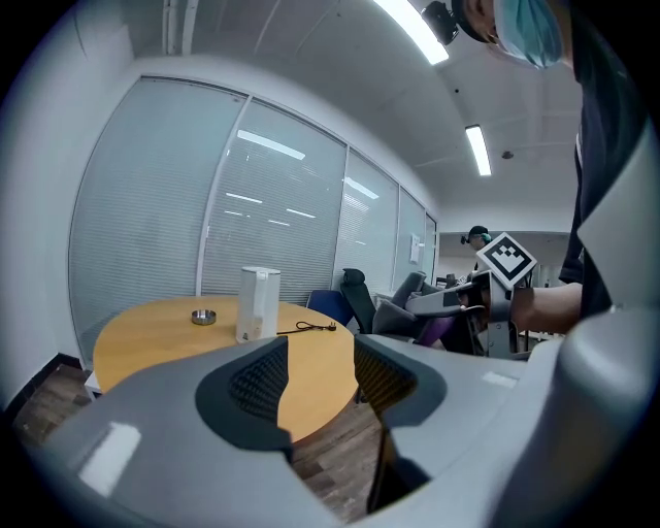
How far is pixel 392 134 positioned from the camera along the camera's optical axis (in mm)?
2119

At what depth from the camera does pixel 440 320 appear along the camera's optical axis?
7.39 inches

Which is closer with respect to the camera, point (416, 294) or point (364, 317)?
point (416, 294)

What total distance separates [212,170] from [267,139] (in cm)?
51.2

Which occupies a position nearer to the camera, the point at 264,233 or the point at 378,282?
the point at 264,233

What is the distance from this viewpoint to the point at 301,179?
48.73 inches

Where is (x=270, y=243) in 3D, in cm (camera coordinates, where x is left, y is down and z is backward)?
(43.1, -13.8, -112.9)

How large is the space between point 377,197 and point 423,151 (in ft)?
7.191

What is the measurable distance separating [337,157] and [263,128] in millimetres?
779

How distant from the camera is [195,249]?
32.41 inches

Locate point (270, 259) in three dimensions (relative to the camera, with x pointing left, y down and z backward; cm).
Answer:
(43.2, -2.1, -113.5)

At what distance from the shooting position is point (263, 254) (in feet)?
3.615

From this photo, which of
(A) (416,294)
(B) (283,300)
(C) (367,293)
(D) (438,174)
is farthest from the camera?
(D) (438,174)

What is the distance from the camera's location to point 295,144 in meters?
1.171

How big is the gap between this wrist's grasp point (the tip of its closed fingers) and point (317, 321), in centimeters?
72.0

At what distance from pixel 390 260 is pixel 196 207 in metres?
2.178

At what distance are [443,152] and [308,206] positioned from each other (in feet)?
10.607

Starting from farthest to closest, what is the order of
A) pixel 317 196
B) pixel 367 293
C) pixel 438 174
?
pixel 438 174 > pixel 367 293 > pixel 317 196

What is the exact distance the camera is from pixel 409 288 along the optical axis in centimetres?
22.3

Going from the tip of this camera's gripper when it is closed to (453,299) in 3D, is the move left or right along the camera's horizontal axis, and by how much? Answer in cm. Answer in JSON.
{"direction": "right", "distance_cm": 14.7}

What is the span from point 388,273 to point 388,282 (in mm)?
120

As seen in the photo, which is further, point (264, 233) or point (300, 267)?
point (300, 267)

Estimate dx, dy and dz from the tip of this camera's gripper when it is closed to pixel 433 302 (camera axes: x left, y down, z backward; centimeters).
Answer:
(-13.0, 0.0, -6.7)

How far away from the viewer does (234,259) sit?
983 millimetres

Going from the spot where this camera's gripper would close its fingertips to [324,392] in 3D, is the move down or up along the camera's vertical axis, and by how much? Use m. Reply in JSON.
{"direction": "down", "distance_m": 0.256}

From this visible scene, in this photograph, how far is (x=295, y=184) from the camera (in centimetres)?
120.8

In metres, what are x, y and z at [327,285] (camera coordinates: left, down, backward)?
(0.005, 0.219, -1.459)
